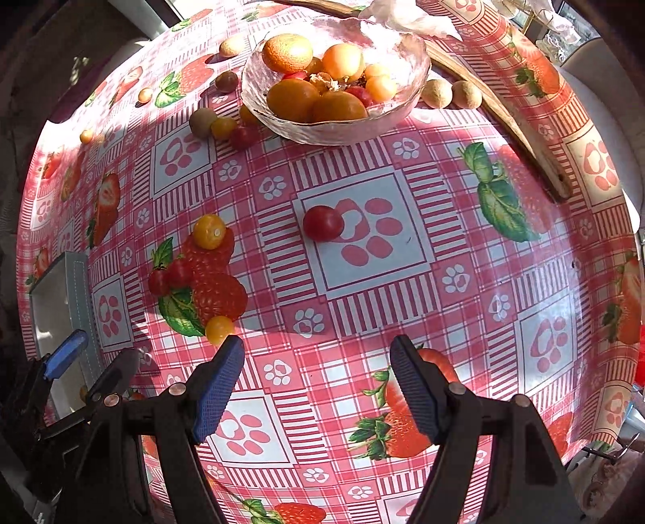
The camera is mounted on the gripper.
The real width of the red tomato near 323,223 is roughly 2.5 centimetres.
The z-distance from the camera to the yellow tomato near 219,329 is 15.2 centimetres.
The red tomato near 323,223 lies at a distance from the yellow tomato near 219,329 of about 9.4 centimetres.
